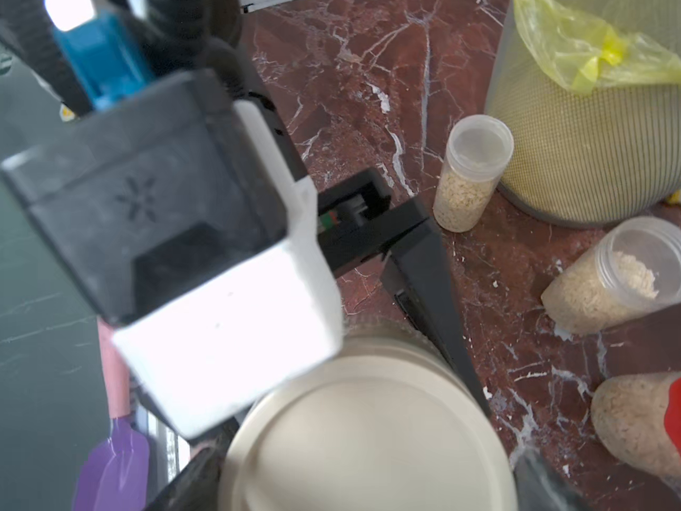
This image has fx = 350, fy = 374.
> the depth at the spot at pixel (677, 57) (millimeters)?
183
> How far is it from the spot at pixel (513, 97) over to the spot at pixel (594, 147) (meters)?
0.081
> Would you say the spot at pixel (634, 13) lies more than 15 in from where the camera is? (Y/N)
N
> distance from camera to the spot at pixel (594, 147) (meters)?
0.287
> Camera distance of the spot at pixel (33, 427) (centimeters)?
39.5
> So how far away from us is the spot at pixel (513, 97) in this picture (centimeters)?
31.7
